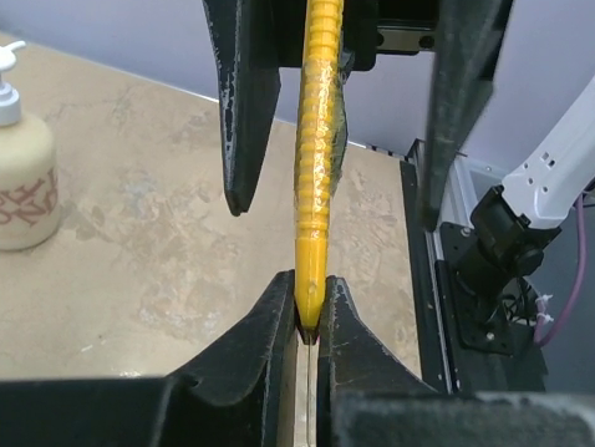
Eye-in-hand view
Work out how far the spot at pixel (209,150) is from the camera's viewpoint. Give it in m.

approx. 0.659 meters

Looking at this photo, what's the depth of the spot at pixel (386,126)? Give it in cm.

approx. 80.6 centimeters

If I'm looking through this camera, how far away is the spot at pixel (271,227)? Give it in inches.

approx. 23.5 inches

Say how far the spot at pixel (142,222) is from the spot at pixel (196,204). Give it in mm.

approx. 67 millimeters

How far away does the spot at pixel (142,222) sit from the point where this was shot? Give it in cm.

approx. 54.5 centimeters

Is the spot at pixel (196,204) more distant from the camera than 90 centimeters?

nope

